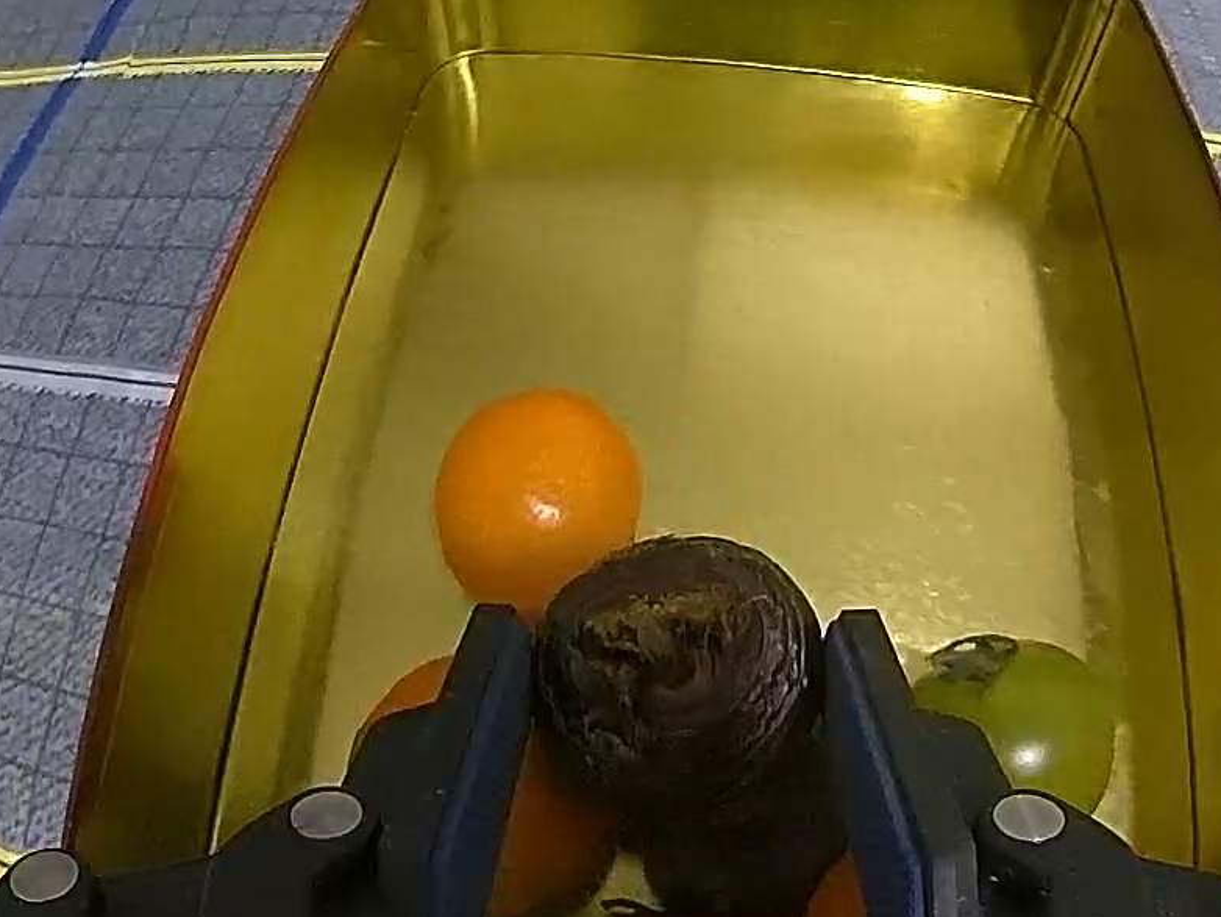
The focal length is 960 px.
[request] Suppose the image were accidentally flipped horizontally. Would the green fruit near <1043, 703> then show up to the left or right of the dark brown wrinkled fruit near <679, 689>?
[reply] left
[request] Starting at the dark brown wrinkled fruit near <679, 689> in the picture, which horizontal direction leads toward the green fruit near <1043, 703>, left or right?
[reply] right
